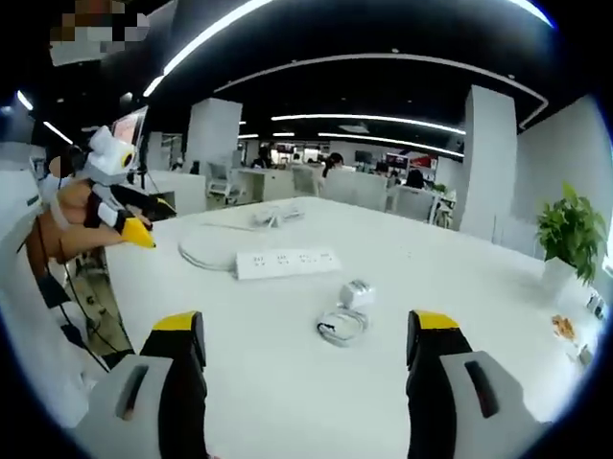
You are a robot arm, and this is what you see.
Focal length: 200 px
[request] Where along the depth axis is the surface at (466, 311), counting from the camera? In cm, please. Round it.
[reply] About 27 cm
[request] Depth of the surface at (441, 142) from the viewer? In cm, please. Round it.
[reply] About 395 cm
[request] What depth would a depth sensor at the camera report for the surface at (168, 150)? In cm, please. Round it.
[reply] About 458 cm
